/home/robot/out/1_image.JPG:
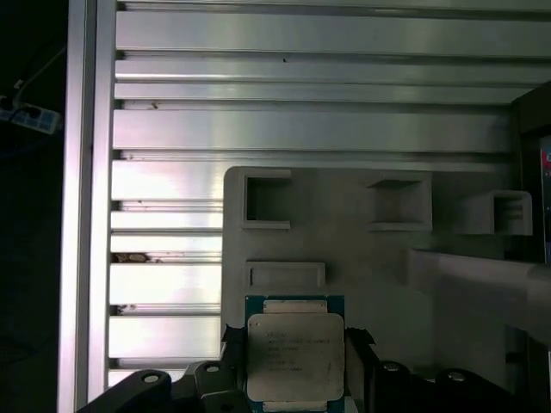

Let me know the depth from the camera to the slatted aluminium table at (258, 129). Approx. 26.7 cm
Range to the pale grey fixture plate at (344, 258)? Approx. 25.7 cm
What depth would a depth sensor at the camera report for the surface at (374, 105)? Approx. 27.1 cm
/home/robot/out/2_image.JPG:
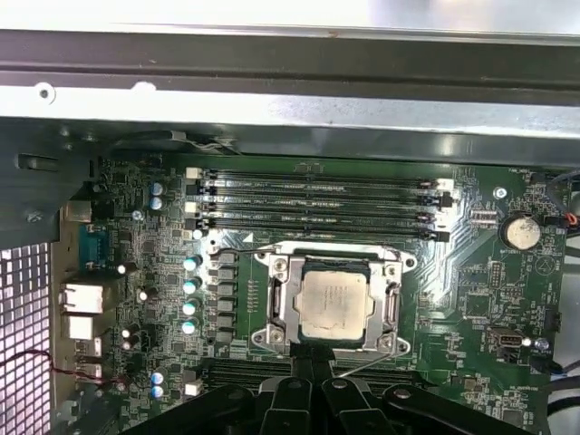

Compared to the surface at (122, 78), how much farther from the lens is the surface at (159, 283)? Approx. 16.0 cm
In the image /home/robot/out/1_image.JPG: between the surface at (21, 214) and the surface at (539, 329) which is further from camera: The surface at (21, 214)
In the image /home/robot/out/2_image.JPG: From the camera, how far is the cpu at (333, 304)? Approx. 22.6 cm
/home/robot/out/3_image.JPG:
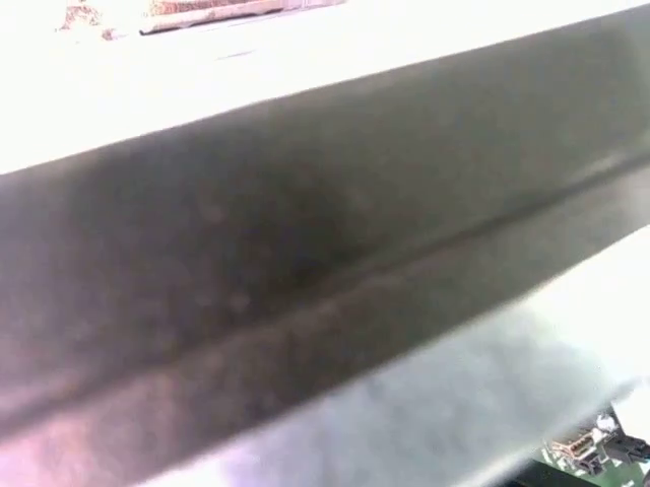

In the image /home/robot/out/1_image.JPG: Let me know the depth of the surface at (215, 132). Approx. 26.6 cm
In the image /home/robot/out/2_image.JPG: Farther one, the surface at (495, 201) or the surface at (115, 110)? The surface at (495, 201)
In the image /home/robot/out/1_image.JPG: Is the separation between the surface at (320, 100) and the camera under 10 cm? No
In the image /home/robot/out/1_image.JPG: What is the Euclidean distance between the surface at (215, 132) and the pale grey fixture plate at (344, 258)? Approx. 13.9 cm
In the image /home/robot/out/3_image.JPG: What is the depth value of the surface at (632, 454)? Approx. 18.7 cm
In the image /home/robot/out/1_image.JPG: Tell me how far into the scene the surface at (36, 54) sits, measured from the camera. Approx. 108.4 cm
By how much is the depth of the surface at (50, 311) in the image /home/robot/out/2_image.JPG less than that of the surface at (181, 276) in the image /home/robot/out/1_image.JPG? 5.4 cm
